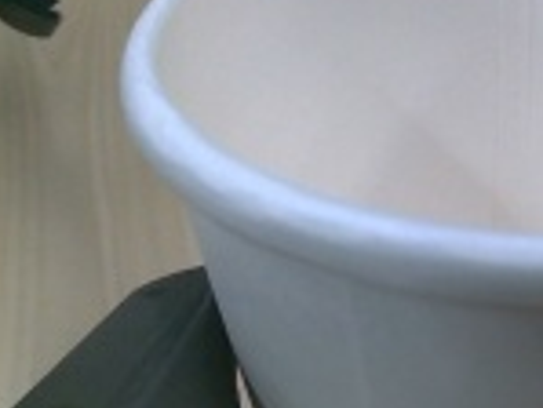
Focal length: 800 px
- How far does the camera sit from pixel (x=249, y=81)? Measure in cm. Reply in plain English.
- From the lens, pixel (x=249, y=81) is about 9.0 centimeters away.
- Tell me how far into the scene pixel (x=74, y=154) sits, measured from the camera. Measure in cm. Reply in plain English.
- Along the camera's viewing axis, pixel (x=74, y=154) is 29.6 centimeters out.
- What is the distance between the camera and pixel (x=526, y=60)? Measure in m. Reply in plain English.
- The distance between the lens and pixel (x=526, y=60) is 0.104 meters.
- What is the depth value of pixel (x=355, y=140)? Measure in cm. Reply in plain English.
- The camera sees pixel (x=355, y=140) at a depth of 10.4 centimeters.
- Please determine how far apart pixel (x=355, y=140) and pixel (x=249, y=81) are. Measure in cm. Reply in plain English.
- As the crow flies, pixel (x=355, y=140) to pixel (x=249, y=81) is 1.9 centimeters.
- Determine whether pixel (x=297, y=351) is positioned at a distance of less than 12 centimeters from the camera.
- Yes.
